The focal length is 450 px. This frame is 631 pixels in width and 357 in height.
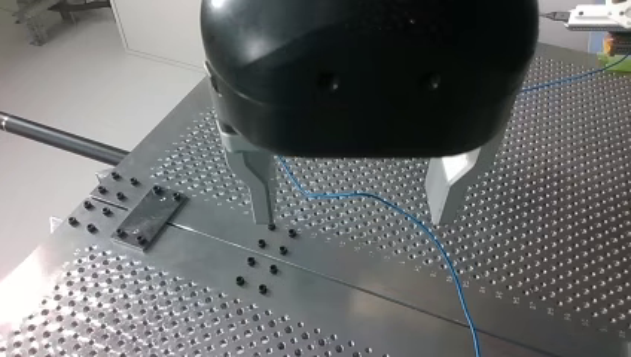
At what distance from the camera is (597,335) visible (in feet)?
1.706

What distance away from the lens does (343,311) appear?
0.525 metres

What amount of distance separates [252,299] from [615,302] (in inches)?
17.27

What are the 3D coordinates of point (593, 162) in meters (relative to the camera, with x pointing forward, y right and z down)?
(0.721, 0.432, -0.047)

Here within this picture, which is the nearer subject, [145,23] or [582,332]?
[582,332]

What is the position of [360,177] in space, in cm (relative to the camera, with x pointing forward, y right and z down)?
(67.4, 6.0, -2.2)

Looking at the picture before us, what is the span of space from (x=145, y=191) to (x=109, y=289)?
0.508 feet

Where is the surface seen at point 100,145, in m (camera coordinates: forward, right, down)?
(0.728, -0.353, -0.076)

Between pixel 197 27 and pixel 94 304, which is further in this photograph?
pixel 197 27

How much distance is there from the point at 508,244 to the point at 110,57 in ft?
6.595

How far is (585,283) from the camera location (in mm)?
567

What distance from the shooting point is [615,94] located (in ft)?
2.800

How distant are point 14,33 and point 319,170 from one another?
7.219ft

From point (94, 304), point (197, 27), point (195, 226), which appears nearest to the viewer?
point (94, 304)

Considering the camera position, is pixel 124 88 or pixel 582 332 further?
pixel 124 88

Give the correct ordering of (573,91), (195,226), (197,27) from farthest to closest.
(197,27), (573,91), (195,226)

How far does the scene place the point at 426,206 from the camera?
0.641m

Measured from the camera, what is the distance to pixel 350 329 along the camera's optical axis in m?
0.511

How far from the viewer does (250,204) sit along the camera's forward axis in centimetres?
62.7

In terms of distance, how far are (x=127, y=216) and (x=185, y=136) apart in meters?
0.173

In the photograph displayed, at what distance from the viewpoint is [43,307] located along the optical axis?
1.671 ft

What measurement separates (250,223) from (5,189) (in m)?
1.394

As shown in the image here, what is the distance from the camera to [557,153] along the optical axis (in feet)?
2.394
